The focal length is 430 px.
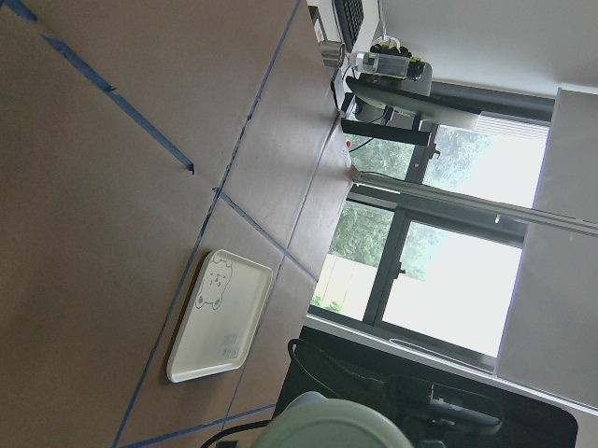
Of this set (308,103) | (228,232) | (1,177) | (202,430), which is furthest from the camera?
(308,103)

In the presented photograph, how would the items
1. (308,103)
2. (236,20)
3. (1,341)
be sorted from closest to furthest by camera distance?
(1,341) → (236,20) → (308,103)

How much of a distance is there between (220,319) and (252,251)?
5.79 inches

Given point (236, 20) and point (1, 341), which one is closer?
point (1, 341)

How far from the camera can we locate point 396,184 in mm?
1449

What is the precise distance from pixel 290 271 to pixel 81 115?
77.2cm

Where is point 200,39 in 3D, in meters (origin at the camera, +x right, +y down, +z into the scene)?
(-0.124, -0.234, 0.544)

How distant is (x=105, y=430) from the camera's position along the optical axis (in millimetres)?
567

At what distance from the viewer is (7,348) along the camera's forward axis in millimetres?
396

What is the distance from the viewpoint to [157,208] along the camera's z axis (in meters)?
0.550

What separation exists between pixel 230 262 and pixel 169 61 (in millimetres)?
382

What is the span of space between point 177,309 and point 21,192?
0.330 metres

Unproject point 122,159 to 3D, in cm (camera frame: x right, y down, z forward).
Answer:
(-19.2, -7.3, 47.3)

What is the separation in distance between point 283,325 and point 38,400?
0.788 m

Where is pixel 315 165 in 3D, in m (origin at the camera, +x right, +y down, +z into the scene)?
(0.040, -0.154, 1.097)

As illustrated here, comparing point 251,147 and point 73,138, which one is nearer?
point 73,138

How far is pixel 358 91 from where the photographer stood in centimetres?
110.0

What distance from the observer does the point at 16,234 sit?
1.238ft

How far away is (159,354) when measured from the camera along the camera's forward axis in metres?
0.643

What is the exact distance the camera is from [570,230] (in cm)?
126.4

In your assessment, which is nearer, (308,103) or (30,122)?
(30,122)

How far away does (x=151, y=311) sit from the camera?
1.960 feet

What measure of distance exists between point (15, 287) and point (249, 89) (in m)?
0.444
